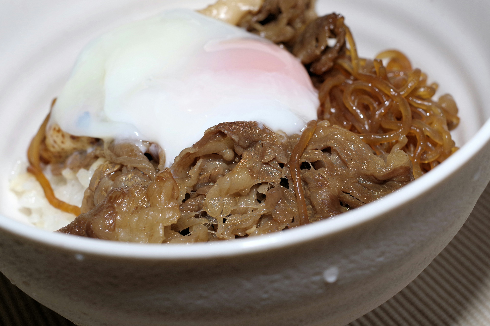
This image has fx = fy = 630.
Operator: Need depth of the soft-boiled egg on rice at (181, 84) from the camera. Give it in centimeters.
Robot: 17.2 centimeters
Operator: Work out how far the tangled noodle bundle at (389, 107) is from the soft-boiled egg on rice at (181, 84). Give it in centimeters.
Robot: 5.9 centimeters
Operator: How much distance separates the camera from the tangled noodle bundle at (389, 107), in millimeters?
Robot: 178 millimeters
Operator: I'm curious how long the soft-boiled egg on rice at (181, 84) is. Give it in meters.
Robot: 0.069 meters
